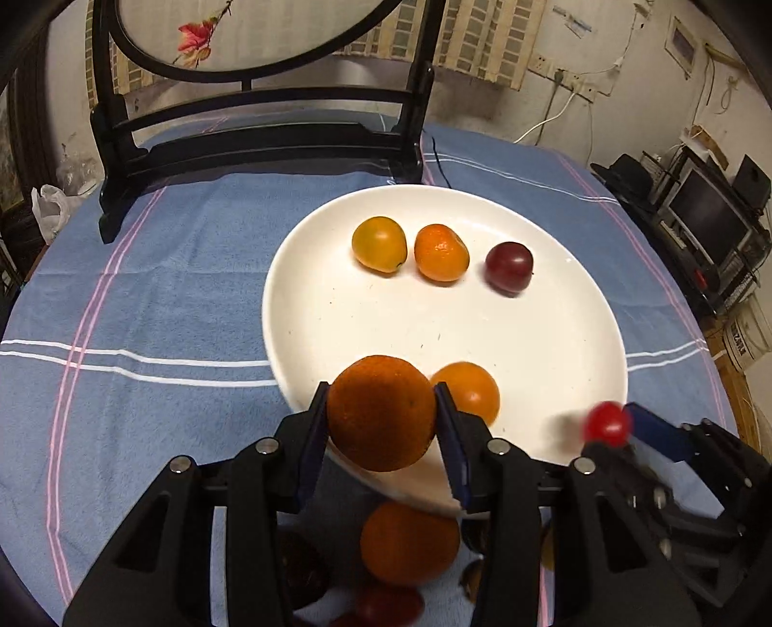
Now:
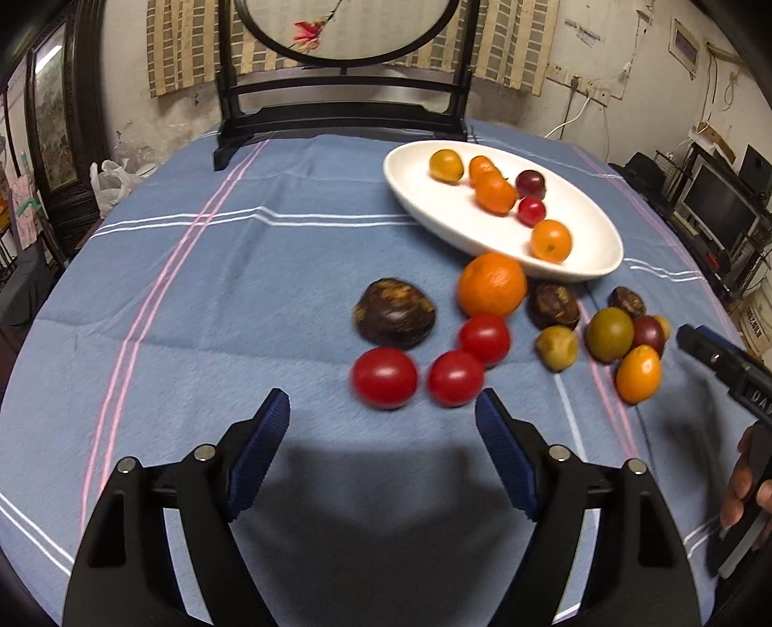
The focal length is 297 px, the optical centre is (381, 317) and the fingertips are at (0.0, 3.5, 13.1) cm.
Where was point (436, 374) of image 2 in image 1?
out of view
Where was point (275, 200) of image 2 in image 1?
[143, 328]
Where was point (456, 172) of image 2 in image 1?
[394, 258]
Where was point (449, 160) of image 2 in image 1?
[384, 239]
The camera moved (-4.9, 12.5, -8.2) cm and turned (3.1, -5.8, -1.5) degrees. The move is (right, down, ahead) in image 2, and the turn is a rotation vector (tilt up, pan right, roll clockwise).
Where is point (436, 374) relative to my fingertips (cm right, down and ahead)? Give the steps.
Match in image 1: out of view, so can't triangulate
Estimated depth ≈ 14.0 cm
Right of the camera = (x − centre x) × depth ÷ focal length = (436 − 381) × 14.0 ÷ 297 = 2.6 cm
Down from the camera = (y − centre y) × depth ÷ focal length = (374 − 317) × 14.0 ÷ 297 = 2.7 cm
From the fingertips = (right, down, depth) − fingertips = (2.6, 2.7, 14.0) − (0.0, 3.5, 13.1) = (2.6, -0.8, 0.9) cm
Between the fingers? maybe
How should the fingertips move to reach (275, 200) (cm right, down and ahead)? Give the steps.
Match in image 1: (143, 328)
Lens distortion: too large to triangulate
Estimated depth ≈ 25.8 cm
Right of the camera ≈ -10.2 cm
Down from the camera ≈ -11.3 cm
From the fingertips = (right, down, depth) − fingertips = (-10.2, -11.3, 25.8) − (0.0, 3.5, 13.1) = (-10.2, -14.8, 12.7) cm
Between the fingers? no
